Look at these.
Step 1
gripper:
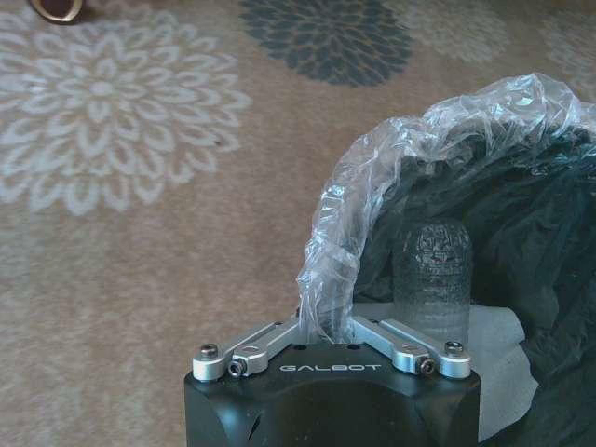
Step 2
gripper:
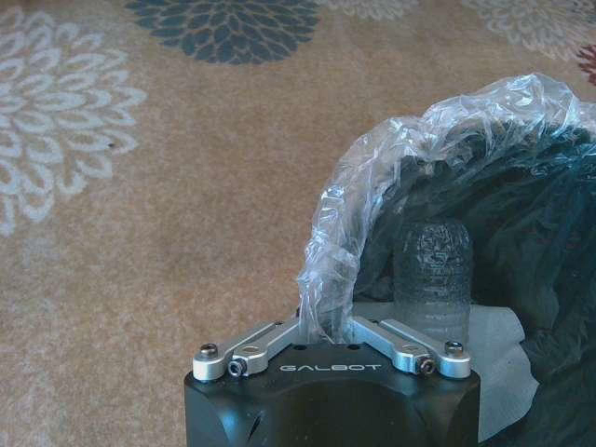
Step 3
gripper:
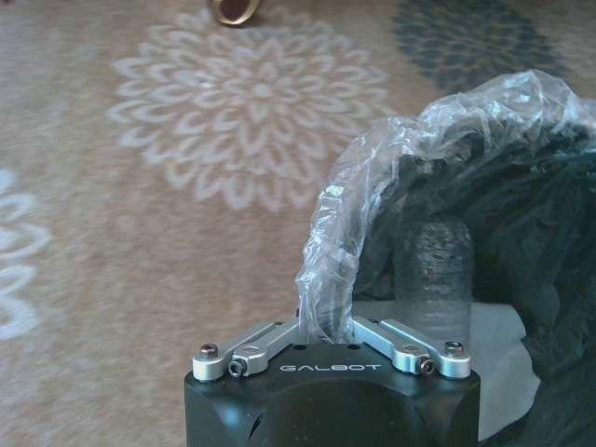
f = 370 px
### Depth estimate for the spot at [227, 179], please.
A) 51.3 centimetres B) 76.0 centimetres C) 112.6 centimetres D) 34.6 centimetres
A

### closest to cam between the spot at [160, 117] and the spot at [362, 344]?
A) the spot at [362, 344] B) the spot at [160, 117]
A

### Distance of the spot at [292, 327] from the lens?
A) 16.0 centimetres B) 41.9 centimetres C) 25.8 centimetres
A

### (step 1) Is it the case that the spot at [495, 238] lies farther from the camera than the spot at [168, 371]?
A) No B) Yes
A

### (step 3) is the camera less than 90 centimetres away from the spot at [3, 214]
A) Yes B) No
A

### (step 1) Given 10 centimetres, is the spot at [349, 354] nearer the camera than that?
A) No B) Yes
A

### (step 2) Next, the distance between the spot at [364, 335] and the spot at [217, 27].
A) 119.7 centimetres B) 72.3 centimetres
B

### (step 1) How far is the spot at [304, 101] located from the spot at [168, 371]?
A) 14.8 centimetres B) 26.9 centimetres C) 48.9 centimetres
C

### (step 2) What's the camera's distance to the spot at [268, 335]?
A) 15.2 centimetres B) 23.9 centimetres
A

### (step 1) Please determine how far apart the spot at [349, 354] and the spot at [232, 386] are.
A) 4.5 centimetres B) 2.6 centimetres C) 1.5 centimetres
A

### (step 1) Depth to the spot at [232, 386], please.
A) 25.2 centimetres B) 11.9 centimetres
B

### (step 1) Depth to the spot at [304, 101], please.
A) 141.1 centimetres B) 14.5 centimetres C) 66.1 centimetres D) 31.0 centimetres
C

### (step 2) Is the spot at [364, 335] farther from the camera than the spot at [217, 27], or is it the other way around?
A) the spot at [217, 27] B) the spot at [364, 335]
A

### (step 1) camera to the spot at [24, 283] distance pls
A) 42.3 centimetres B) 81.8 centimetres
A

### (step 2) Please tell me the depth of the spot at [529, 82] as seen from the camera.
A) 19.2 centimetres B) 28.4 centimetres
A

